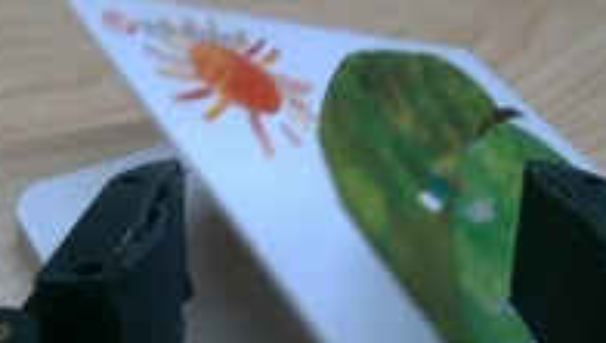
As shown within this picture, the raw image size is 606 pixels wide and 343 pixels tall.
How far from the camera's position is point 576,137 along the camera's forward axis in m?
0.28

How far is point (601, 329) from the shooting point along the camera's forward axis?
78mm

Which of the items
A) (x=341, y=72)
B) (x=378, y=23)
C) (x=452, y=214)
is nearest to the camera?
(x=452, y=214)

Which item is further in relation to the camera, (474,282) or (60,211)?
(60,211)

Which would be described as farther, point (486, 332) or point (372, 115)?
point (372, 115)

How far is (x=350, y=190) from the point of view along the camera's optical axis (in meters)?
0.14

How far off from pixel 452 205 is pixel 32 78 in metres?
0.13

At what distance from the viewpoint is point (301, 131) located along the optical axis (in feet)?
0.49

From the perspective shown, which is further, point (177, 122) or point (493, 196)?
point (493, 196)

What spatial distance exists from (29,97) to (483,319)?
0.14m

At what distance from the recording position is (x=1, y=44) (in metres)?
0.20

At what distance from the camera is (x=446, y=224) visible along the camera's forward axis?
5.84 inches

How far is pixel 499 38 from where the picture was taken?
0.31m

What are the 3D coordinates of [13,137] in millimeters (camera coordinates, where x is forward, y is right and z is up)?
(183, -80, 9)

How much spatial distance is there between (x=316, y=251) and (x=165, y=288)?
0.106 ft

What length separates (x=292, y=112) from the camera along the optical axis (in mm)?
156

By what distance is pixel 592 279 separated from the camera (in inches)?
3.14

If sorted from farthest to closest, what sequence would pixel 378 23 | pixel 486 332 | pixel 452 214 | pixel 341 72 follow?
1. pixel 378 23
2. pixel 341 72
3. pixel 452 214
4. pixel 486 332

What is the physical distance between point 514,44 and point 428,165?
0.17 meters

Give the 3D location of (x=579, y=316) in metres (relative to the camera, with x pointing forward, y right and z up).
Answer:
(0.082, 0.034, -0.018)

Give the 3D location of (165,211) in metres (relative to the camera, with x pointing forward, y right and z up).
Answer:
(0.087, -0.018, -0.005)

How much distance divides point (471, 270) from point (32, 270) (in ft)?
0.33
